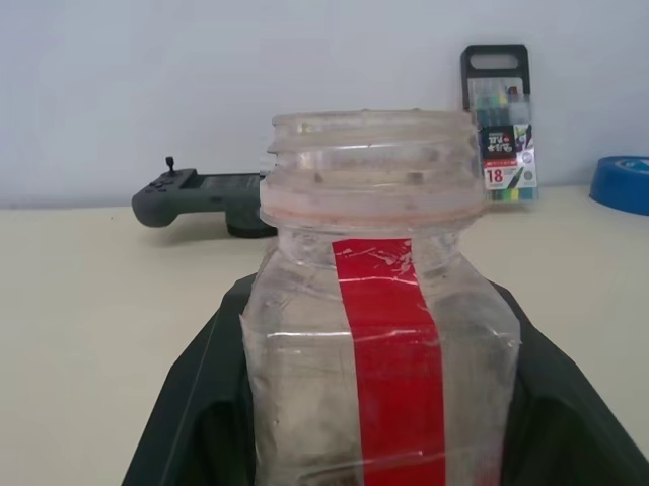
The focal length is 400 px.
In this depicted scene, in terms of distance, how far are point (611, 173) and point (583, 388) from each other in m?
0.52

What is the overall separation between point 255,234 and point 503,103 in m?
0.33

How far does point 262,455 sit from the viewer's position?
0.07 m

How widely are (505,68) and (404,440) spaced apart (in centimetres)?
52.4

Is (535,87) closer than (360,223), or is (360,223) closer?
(360,223)

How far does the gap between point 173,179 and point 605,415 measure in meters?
0.41

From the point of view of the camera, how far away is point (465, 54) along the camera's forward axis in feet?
1.55

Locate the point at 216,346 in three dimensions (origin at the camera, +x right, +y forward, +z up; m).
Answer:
(-0.019, 0.068, -0.018)

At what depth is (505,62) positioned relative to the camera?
0.48m

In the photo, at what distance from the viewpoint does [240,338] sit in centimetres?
6.9

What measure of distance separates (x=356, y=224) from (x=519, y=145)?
46.5cm

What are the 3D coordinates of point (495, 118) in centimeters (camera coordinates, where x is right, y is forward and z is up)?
(19.7, 46.3, 14.6)

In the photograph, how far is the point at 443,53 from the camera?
47.7cm

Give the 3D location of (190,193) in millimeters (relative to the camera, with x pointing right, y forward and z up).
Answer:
(-128, 377, 48)

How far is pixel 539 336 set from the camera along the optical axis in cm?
7.3

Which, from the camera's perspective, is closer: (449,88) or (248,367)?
(248,367)

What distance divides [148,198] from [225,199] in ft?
0.23

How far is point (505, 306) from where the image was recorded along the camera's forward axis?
70mm

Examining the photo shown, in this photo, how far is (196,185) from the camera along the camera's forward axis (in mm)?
408

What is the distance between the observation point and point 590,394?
0.207 ft

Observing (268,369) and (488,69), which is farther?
(488,69)
